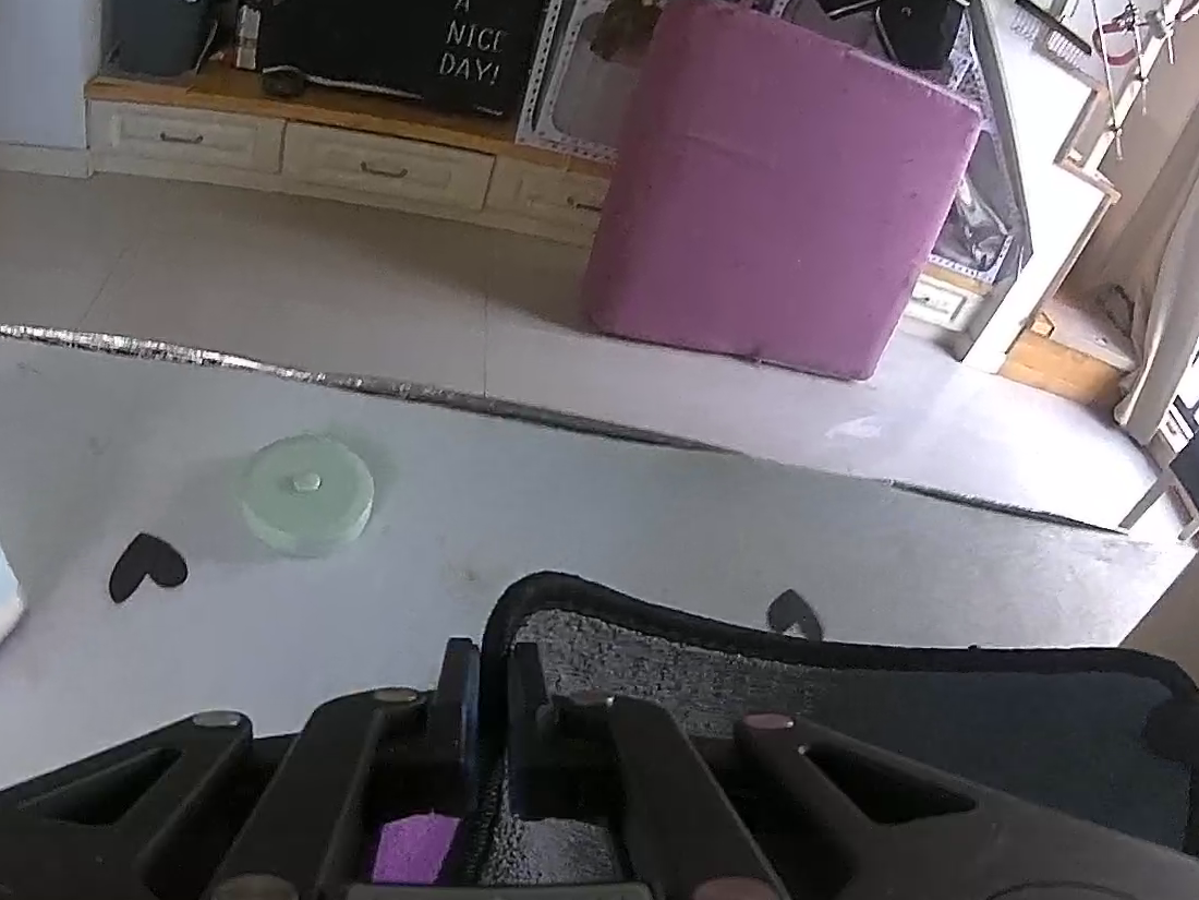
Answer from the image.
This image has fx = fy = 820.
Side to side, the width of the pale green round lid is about 5.3 cm.
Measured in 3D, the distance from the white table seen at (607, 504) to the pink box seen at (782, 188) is 142.1 cm.
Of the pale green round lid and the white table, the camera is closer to the pale green round lid.
